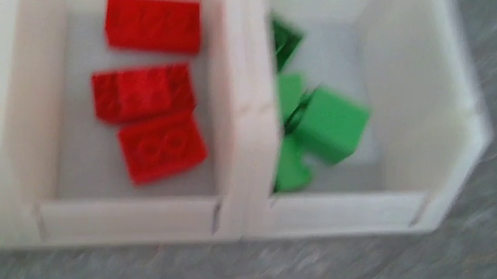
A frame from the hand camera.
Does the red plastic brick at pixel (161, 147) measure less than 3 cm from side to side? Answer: Nope.
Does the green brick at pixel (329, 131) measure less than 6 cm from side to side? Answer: Yep.
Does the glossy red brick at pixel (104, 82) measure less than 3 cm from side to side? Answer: Yep.
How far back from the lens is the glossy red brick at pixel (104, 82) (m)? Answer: The glossy red brick at pixel (104, 82) sits about 0.223 m away.
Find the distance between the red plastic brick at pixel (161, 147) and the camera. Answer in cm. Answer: That's 21.6 cm.
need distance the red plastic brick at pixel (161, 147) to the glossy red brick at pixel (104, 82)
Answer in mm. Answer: About 57 mm apart.
